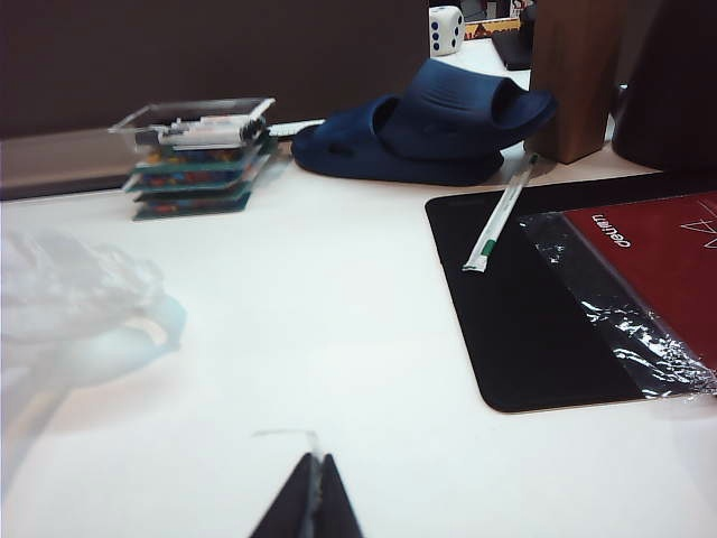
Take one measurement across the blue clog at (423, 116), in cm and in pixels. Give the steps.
Actual size ≈ 13.2 cm
Endpoints: (419, 182), (428, 58)
Size in pixels = √((428 - 419)² + (182 - 58)²) = 124 px
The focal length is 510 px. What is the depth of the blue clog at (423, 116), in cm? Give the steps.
Distance = focal length × actual size / size in pixels = 510 × 13.2 / 124 = 54.3 cm
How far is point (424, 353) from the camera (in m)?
0.355
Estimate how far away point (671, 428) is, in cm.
28.6
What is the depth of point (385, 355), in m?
0.357
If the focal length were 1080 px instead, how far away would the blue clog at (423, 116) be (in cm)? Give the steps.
Distance = focal length × actual size / size in pixels = 1080 × 13.2 / 124 = 115.0 cm
